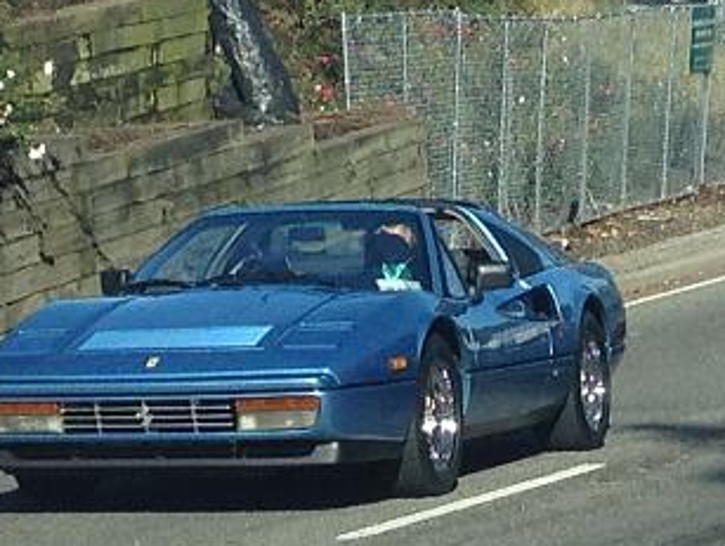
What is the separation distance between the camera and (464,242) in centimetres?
1465

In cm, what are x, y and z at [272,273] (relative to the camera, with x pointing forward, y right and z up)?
(1337, -42, 0)

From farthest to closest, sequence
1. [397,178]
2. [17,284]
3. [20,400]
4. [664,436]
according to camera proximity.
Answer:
[397,178] > [17,284] > [664,436] > [20,400]

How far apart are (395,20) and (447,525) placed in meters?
12.8

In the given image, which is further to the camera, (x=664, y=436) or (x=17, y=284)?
(x=17, y=284)

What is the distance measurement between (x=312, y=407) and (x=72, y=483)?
6.84ft

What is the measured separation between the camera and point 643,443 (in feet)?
49.2

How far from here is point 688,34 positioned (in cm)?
2930

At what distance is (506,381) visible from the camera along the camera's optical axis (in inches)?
540

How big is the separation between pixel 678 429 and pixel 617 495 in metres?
2.36

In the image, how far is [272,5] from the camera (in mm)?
27717

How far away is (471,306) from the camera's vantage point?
44.0 feet

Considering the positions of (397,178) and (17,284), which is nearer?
(17,284)

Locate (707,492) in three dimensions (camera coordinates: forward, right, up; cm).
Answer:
(1313, 157, -100)

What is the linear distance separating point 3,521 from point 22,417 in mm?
755

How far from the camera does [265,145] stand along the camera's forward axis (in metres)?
21.7

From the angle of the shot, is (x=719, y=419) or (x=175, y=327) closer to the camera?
(x=175, y=327)

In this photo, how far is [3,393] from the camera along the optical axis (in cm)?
1228

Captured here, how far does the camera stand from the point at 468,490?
13.3 meters

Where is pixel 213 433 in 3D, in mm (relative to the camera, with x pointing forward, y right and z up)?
(12054, -623, -672)

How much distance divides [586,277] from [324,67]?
11.4m

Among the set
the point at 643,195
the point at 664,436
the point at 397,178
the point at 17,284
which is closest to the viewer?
the point at 664,436

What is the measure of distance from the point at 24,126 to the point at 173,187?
1881 mm
